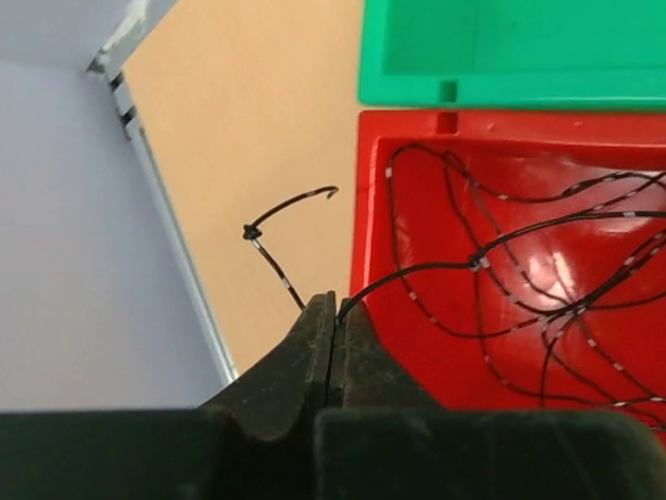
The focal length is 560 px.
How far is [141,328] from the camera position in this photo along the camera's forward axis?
0.376m

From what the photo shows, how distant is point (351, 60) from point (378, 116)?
4.29 inches

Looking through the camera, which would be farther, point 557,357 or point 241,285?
point 241,285

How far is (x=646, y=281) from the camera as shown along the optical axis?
0.212 metres

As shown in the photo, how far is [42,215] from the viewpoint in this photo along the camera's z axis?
362 millimetres

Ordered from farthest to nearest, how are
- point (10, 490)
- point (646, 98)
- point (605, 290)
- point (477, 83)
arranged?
point (605, 290)
point (477, 83)
point (646, 98)
point (10, 490)

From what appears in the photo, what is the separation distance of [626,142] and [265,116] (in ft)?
0.716

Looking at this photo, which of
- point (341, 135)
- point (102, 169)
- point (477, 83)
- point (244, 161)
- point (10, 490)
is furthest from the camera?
point (102, 169)

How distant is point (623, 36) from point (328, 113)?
146 mm

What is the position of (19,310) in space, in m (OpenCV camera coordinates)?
(-0.179, 0.034, 0.328)

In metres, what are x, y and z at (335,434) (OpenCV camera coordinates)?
(0.000, 0.011, 0.034)

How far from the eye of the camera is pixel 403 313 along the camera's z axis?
214 mm

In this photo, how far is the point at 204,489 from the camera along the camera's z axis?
0.119ft

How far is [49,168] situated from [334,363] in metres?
0.349

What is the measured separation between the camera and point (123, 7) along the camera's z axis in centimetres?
39.7

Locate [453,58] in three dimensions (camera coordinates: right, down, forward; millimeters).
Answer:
(50, -80, 229)

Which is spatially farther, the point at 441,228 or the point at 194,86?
the point at 194,86

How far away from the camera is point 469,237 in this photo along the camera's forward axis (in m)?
0.248

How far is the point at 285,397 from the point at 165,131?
1.081 feet

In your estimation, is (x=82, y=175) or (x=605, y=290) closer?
(x=605, y=290)

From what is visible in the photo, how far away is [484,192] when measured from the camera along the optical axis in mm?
245

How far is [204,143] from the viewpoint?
0.357 meters

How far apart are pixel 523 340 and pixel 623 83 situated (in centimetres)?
12.9
